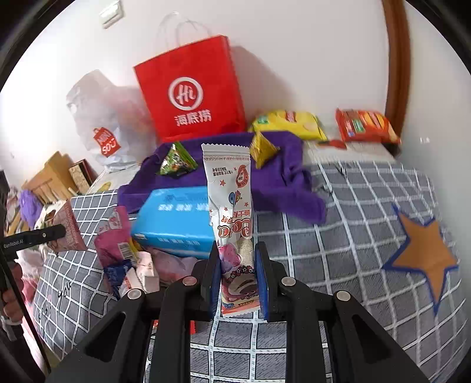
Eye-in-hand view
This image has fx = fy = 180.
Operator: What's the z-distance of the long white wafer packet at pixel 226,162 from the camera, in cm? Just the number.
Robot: 9.3
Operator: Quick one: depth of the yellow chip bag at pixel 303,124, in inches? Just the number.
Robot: 15.5
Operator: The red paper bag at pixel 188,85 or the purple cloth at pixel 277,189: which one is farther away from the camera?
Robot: red paper bag
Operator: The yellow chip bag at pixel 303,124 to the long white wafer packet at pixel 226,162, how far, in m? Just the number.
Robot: 0.379
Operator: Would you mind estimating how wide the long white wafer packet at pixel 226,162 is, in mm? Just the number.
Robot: 23
